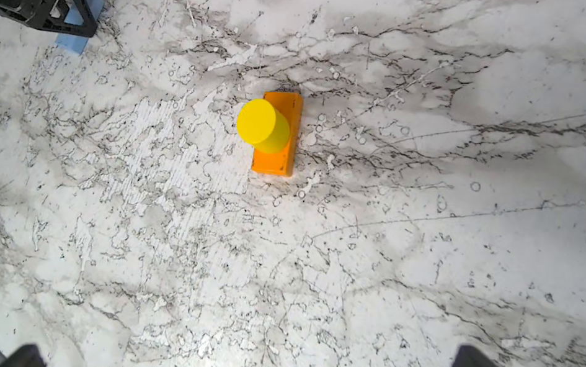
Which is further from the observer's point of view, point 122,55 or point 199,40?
point 122,55

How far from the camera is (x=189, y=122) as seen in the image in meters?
0.348

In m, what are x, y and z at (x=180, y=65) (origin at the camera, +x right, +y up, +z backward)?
(-0.105, 0.102, -0.361)

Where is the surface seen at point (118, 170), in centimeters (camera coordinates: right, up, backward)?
(-16.1, 1.2, -36.4)

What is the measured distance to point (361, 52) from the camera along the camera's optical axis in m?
0.309

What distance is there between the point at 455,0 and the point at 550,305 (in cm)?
18.7

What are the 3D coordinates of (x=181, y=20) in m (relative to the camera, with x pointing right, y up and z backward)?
(-0.107, 0.144, -0.369)

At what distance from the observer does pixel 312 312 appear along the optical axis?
29.2cm

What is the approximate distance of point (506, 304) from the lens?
0.259 m

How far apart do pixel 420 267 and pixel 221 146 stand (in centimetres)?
16.8

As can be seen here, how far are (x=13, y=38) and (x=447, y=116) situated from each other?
478mm

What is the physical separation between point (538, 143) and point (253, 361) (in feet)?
0.735

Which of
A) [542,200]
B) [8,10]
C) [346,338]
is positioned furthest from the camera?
[8,10]

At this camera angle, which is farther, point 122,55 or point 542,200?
point 122,55

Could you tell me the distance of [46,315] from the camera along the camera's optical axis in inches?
14.34

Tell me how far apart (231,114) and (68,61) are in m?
0.213

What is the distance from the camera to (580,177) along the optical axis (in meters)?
0.257

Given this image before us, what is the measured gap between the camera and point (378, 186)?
291mm

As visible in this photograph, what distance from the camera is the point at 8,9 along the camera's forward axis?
30.2 cm

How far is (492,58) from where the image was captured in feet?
0.918

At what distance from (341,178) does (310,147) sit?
32 millimetres

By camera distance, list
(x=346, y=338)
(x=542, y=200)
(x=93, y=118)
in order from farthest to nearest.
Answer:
(x=93, y=118) → (x=346, y=338) → (x=542, y=200)

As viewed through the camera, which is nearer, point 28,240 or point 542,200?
point 542,200
